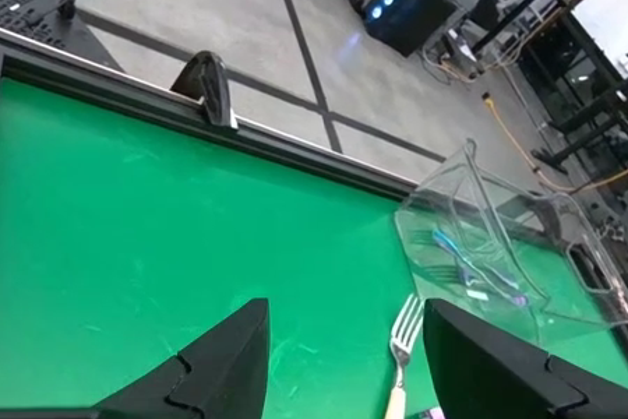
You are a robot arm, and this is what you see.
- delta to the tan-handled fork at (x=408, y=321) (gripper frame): 7.8 centimeters to the right, then 14.6 centimeters down, then 25.0 centimeters forward
